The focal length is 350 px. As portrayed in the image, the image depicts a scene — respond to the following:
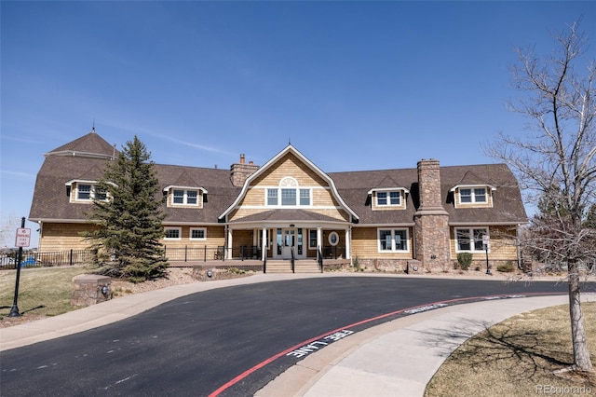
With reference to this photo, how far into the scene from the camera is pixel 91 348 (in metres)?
7.93

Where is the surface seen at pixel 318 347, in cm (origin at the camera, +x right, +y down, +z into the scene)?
(44, 324, 765)

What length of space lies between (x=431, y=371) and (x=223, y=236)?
77.2 ft

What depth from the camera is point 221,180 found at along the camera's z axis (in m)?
32.0

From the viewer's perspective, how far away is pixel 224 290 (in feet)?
52.7

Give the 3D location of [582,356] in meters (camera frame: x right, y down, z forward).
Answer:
(4.95, 2.75, 6.11)

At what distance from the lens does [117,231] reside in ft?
55.3

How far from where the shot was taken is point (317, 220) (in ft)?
82.0

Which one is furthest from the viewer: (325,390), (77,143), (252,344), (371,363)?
(77,143)

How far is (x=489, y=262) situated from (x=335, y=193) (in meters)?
12.4

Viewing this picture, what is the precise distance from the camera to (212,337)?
335 inches

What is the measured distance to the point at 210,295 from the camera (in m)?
14.6

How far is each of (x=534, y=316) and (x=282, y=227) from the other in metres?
17.4

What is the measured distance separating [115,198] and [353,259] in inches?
691

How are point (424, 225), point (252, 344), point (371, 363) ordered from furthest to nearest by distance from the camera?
point (424, 225), point (252, 344), point (371, 363)

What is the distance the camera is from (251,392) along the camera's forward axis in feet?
17.9

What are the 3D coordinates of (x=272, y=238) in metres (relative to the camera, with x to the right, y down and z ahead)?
(-2.01, 3.11, 27.56)

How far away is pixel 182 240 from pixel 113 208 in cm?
943

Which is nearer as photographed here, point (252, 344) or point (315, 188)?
point (252, 344)

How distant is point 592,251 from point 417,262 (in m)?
20.2

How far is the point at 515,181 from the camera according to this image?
24.1 ft

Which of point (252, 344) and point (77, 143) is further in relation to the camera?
point (77, 143)
